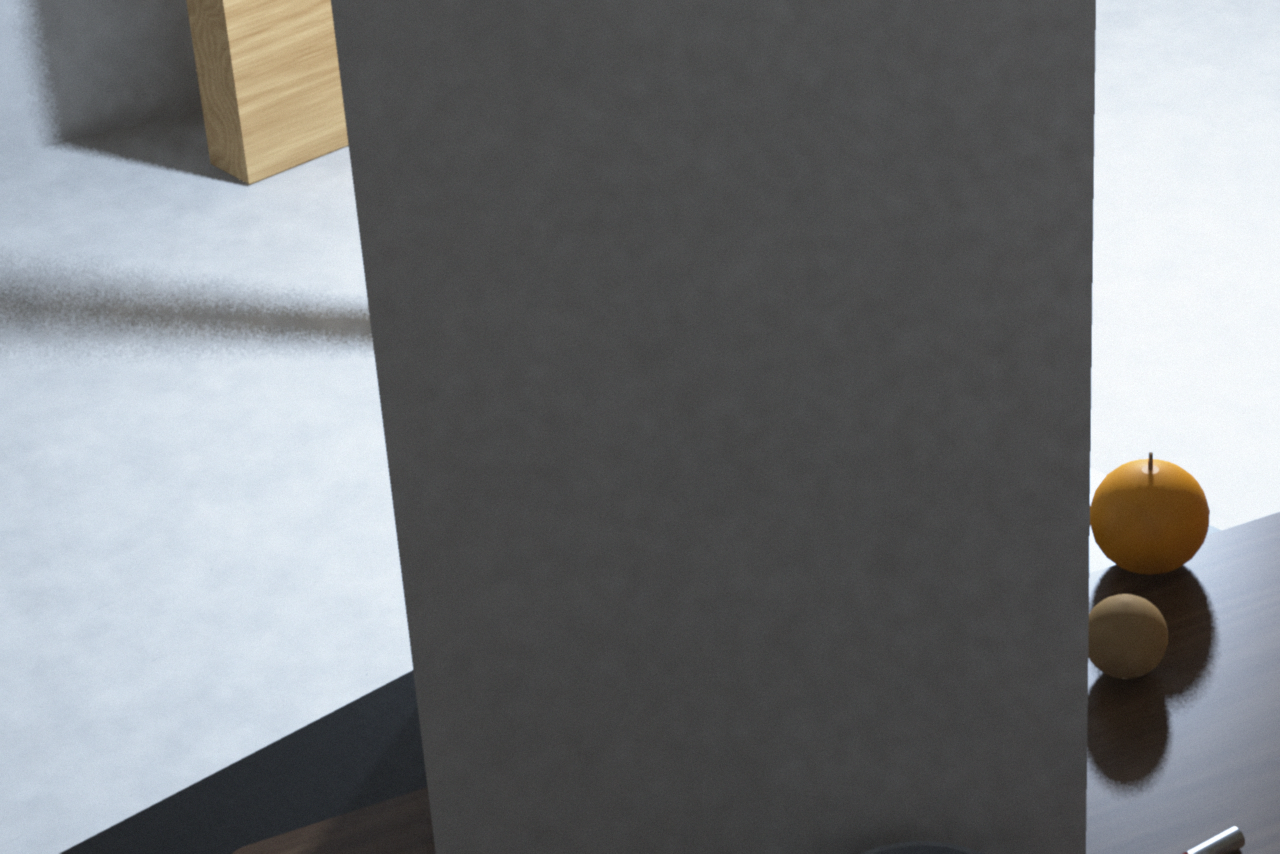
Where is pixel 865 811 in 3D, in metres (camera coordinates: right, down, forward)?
(0.095, 0.162, 1.297)

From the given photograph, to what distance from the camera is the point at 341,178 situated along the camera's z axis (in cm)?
363.3

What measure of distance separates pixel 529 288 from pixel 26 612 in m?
1.799

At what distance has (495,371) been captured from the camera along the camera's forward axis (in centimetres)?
117.7

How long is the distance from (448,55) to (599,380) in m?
0.147

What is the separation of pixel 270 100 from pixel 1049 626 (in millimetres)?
2467

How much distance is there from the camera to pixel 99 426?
3.158 m

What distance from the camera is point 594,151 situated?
1.134m

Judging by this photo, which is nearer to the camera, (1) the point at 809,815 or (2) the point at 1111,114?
(1) the point at 809,815

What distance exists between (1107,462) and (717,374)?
1.836 metres

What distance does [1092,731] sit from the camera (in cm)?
152.4

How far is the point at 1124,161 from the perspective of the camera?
3.538 metres

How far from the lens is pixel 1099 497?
162.7 cm

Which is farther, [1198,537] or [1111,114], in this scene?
[1111,114]

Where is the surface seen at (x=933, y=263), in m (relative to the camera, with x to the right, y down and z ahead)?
(0.112, -0.062, 1.168)

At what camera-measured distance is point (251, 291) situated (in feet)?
11.145
